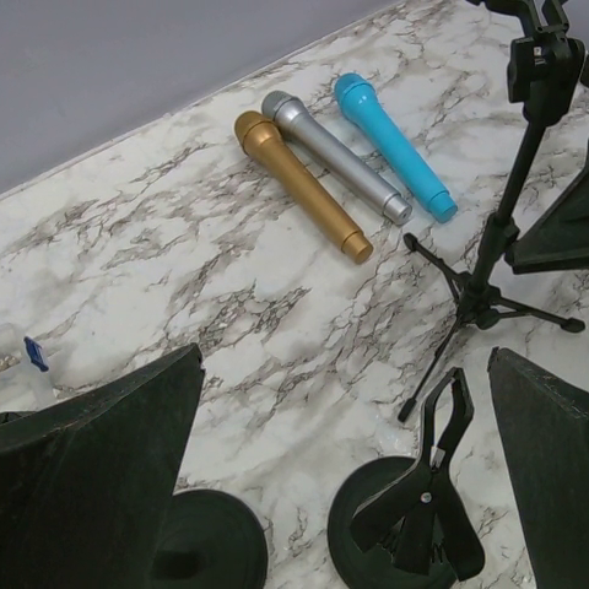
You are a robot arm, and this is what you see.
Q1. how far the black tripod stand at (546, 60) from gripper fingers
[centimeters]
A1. About 17.7cm

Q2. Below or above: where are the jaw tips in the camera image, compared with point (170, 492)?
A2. Above

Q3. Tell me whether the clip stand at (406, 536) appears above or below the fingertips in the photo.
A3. Below

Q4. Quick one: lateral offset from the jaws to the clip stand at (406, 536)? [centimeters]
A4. Right: 2.2cm

